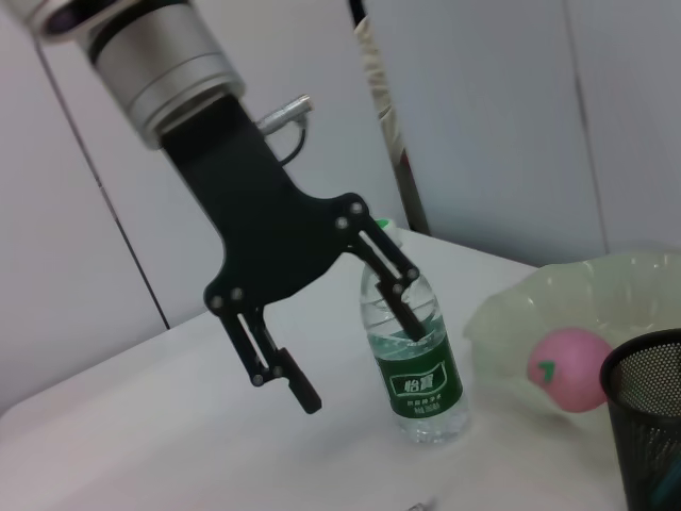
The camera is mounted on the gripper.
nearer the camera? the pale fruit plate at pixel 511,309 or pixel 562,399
I'd say pixel 562,399.
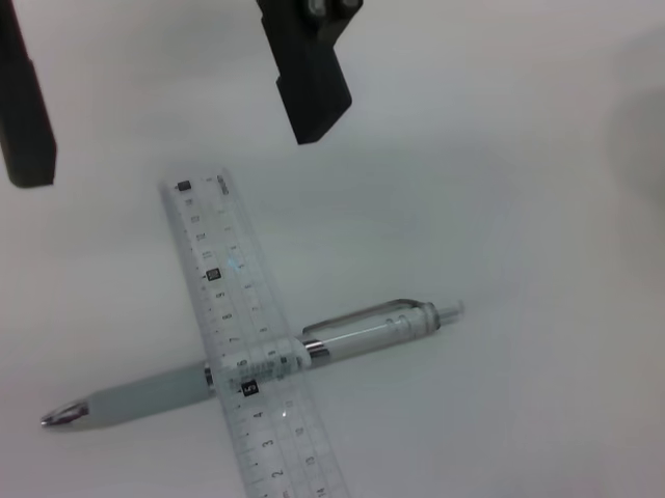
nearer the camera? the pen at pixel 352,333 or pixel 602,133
I'd say the pen at pixel 352,333.
